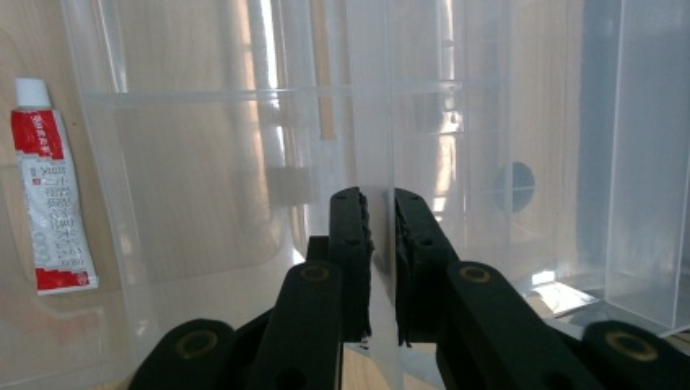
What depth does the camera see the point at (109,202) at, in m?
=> Roughly 0.231 m.
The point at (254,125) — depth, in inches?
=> Roughly 10.0 in.
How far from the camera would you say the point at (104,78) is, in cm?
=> Roughly 22.0 cm.
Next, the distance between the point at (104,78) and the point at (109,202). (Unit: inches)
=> Roughly 3.1 in.
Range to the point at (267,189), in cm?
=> Roughly 26.3 cm.
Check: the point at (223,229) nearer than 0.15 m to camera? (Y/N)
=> N.
